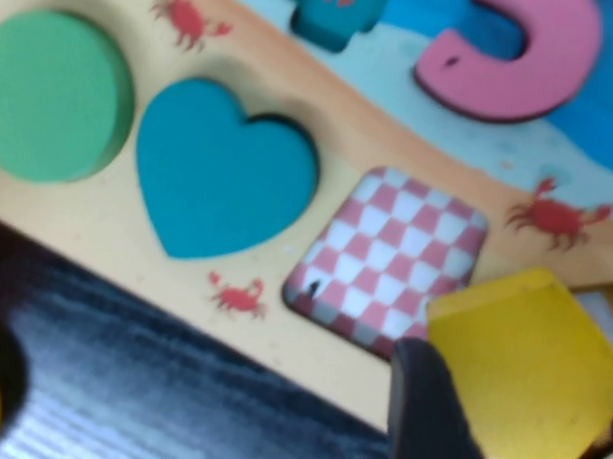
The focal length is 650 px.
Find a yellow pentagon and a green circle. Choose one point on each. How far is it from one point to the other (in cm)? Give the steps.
Yellow pentagon: at (521, 367), depth ≈ 8.5 cm
Green circle: at (46, 93), depth ≈ 9.0 cm
Gap in the image plane ≈ 7.3 cm
Depth gap = 9.0 - 8.5 = 0.5 cm
Total distance = √(gap in the image plane² + depth gap²) = √(7.3² + 0.5²) = 7.3 cm
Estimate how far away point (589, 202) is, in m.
0.09
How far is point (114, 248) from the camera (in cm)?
10.0
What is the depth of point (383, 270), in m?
0.09
